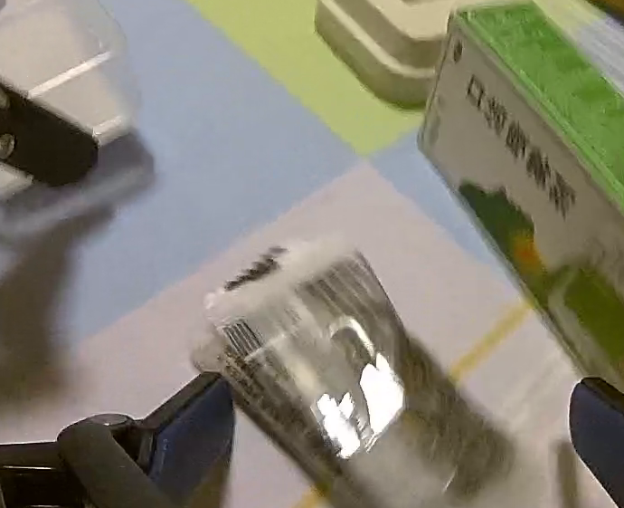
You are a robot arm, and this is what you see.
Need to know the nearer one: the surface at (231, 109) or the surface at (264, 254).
the surface at (264, 254)

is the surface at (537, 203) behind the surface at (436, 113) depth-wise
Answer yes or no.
no

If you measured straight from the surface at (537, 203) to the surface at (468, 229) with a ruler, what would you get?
3.2 centimetres

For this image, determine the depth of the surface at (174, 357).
16.5 centimetres

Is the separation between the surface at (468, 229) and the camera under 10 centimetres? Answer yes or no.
no

